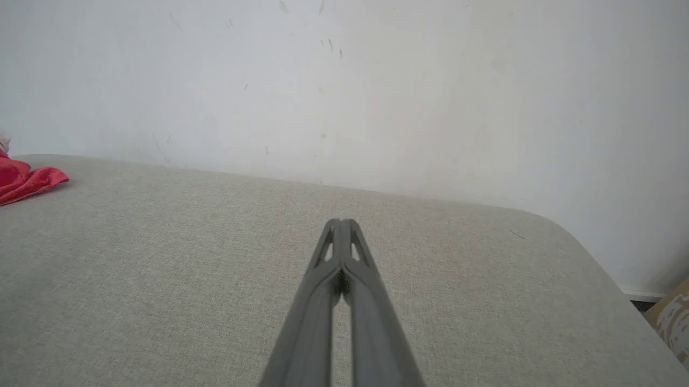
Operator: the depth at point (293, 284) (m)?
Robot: 0.265
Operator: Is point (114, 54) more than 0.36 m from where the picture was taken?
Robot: Yes
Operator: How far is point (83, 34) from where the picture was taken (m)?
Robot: 0.490
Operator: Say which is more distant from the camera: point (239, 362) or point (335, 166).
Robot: point (335, 166)
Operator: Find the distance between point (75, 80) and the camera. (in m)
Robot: 0.546
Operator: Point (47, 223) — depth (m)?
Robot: 0.309
